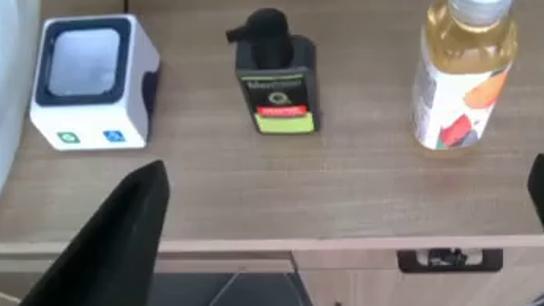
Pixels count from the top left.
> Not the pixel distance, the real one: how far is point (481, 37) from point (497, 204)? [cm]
It's about 17.6 centimeters.
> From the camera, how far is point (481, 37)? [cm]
Depth: 33.5 centimeters.
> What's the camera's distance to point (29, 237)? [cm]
48.5 centimeters.
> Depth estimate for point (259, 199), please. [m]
It's about 0.477 meters away.
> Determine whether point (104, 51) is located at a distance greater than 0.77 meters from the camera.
No.
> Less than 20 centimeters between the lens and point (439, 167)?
No.
